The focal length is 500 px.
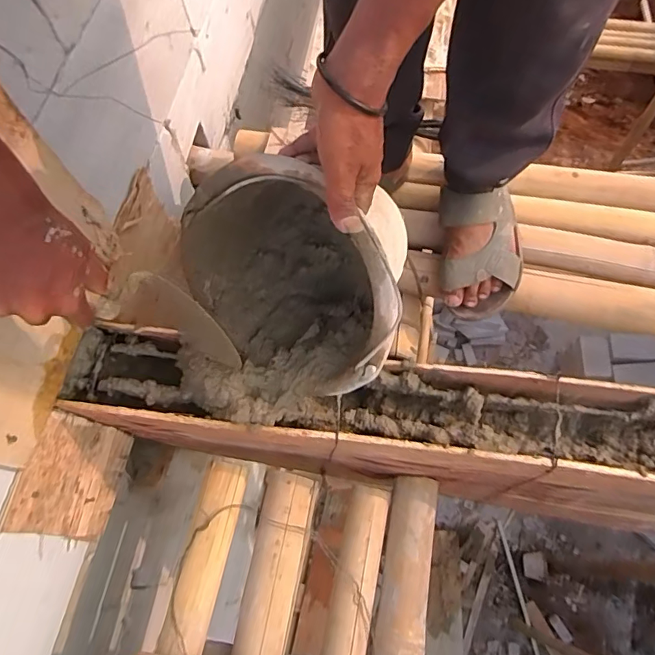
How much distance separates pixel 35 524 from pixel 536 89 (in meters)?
0.72

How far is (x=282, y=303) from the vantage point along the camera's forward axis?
613mm

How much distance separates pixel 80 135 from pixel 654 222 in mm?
791

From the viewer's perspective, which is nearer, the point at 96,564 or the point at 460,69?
the point at 460,69

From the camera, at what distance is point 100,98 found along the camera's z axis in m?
0.61

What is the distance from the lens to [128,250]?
0.71 m

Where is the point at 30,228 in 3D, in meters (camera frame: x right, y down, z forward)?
(-0.202, -0.067, 0.338)

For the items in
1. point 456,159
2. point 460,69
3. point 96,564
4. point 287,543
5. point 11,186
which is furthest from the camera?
point 96,564

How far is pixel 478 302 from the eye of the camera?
663 millimetres

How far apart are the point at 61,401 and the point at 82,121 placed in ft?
1.08

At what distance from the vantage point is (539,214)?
29.28 inches

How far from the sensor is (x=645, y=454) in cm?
59.0

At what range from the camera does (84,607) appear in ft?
2.52

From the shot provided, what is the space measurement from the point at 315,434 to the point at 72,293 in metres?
0.29

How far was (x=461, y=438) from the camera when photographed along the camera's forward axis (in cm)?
56.7

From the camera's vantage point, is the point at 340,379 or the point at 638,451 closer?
the point at 340,379

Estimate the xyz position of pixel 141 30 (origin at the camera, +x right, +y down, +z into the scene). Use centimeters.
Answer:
(-26.0, -41.4, 69.3)

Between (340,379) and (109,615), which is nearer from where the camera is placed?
(340,379)

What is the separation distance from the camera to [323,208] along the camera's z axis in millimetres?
582

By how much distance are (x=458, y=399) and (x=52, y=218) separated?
0.45 m

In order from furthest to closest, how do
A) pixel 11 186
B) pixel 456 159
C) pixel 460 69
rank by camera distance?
pixel 456 159, pixel 460 69, pixel 11 186

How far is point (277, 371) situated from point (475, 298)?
0.930 ft

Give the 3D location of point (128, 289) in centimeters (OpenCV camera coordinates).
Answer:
(-18.6, -3.5, 46.4)
